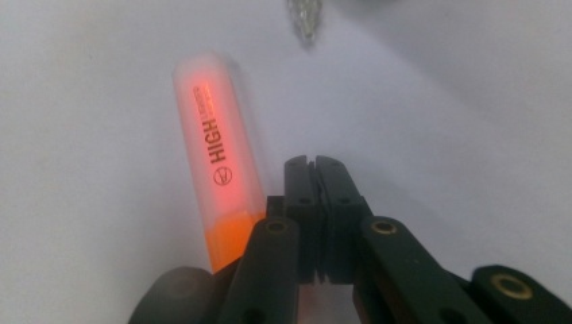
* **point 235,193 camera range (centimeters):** 11
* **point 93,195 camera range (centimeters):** 13
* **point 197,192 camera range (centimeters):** 12
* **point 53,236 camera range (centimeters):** 12
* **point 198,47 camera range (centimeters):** 15
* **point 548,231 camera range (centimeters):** 11
